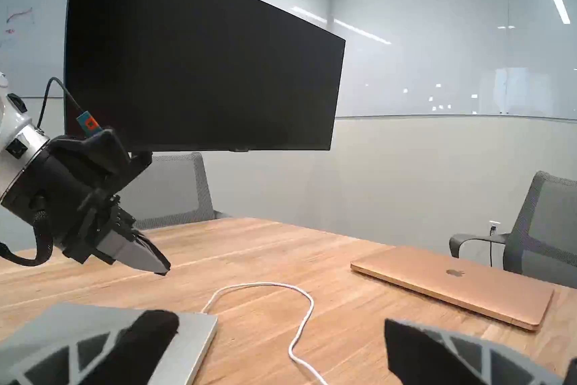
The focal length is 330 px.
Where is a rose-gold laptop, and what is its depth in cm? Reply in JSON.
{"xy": [513, 298], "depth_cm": 44.7}
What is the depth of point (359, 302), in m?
0.468
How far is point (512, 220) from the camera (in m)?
1.959
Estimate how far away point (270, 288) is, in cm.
50.7
